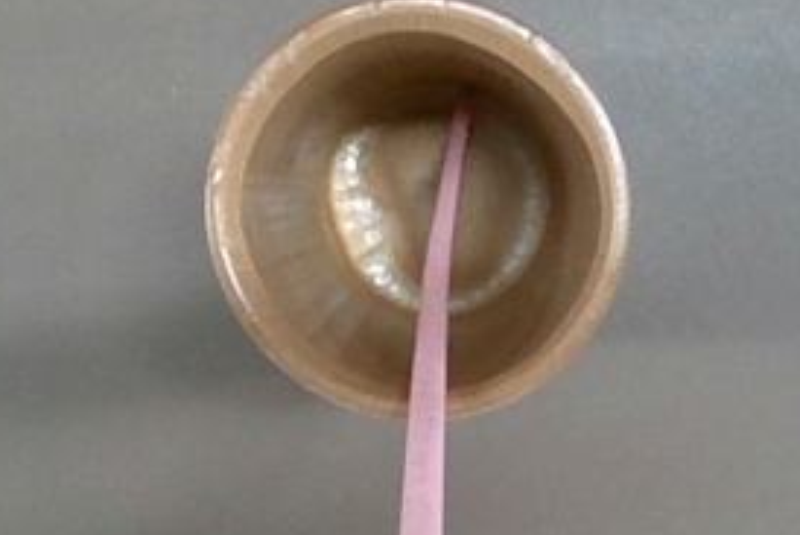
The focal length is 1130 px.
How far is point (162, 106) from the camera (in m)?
0.342
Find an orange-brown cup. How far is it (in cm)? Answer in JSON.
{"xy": [343, 220], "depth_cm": 33.6}
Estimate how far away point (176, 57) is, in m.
0.341
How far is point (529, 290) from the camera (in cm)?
30.1
